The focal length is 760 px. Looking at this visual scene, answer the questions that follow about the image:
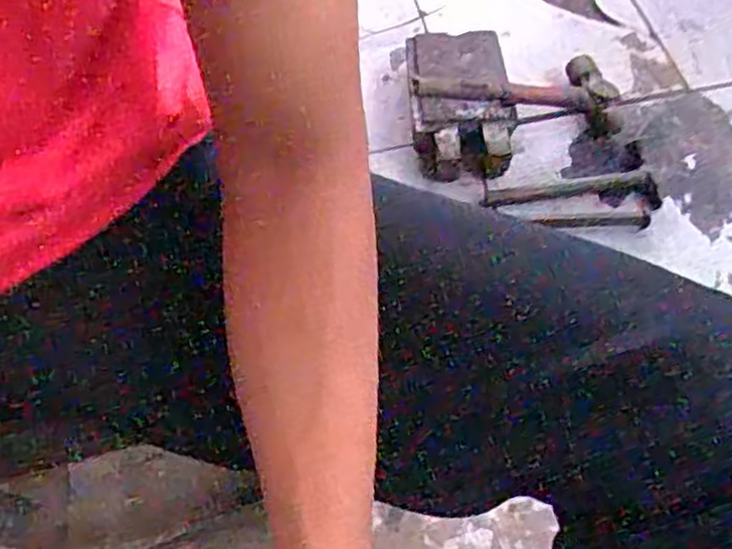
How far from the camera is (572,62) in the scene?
97.7 cm

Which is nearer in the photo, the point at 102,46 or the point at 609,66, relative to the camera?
the point at 102,46

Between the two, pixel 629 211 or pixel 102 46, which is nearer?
pixel 102 46

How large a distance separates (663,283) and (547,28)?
1.313ft

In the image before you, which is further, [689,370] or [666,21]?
[666,21]

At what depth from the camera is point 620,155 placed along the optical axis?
0.904 m

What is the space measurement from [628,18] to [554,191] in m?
0.301

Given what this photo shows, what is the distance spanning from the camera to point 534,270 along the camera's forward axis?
0.903 metres

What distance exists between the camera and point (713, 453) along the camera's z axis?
0.761m

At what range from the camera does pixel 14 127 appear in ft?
1.155

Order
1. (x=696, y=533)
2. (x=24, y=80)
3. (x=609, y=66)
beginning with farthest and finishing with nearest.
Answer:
(x=609, y=66), (x=696, y=533), (x=24, y=80)

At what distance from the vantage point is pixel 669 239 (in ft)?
2.808

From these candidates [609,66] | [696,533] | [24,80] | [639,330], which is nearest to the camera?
[24,80]

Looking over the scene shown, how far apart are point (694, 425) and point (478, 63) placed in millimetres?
478

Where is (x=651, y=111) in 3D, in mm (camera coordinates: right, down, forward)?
(350, -201, 929)

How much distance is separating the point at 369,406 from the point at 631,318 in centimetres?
56.7

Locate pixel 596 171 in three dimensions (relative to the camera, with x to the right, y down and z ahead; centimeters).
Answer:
(27.6, -12.3, 90.3)

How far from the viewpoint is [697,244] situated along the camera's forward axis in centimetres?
85.4

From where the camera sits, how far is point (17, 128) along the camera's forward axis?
0.352m

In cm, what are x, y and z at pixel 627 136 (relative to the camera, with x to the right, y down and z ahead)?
(31.6, -16.7, 91.2)

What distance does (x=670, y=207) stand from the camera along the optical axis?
2.890 feet

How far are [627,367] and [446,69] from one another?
408 millimetres

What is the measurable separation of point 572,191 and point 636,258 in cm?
11.3
